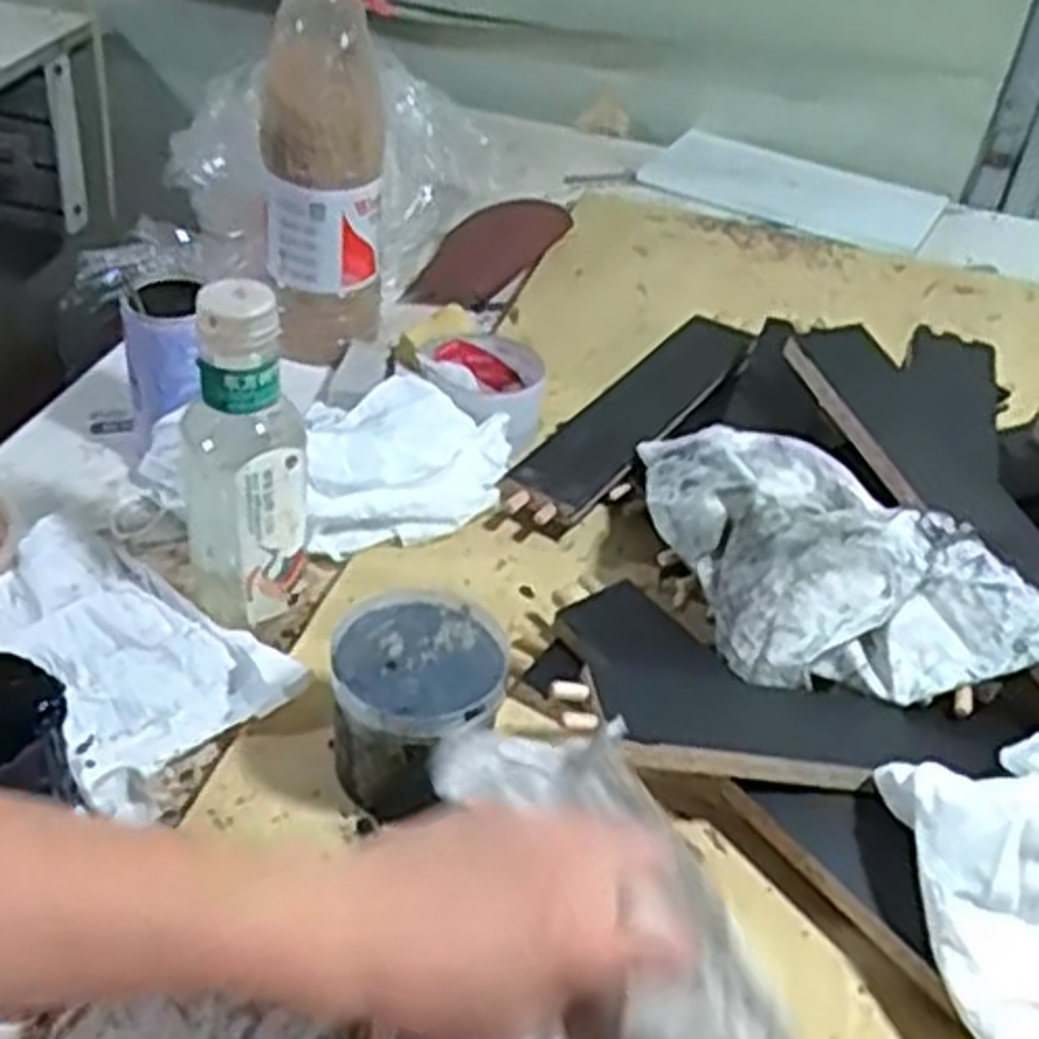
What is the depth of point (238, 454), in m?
0.621
